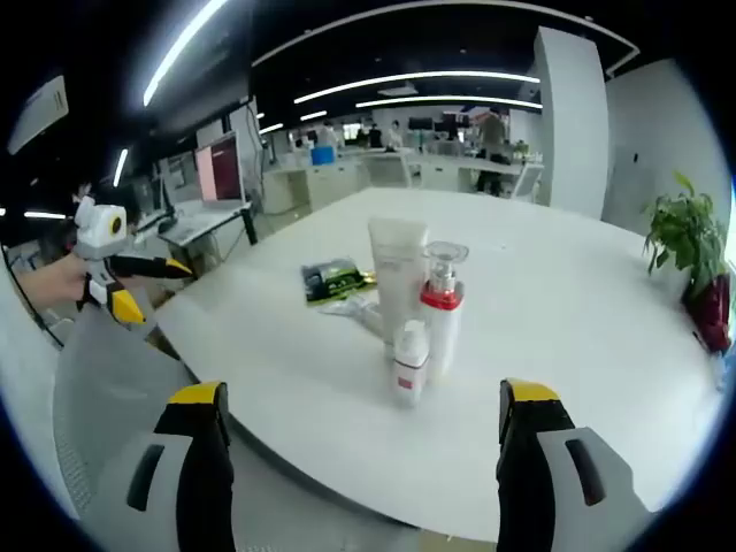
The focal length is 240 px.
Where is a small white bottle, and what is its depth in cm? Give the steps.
Pixel: (409, 339)
Edges: (393, 362), (426, 362)
Size in the image = 426 − 393 = 33 px
True size ≈ 2.9 cm
Distance = focal length × true size / size in the image = 240 × 2.9 / 33 = 21.1 cm
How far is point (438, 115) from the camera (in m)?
3.888
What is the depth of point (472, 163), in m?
2.307
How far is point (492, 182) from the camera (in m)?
2.871
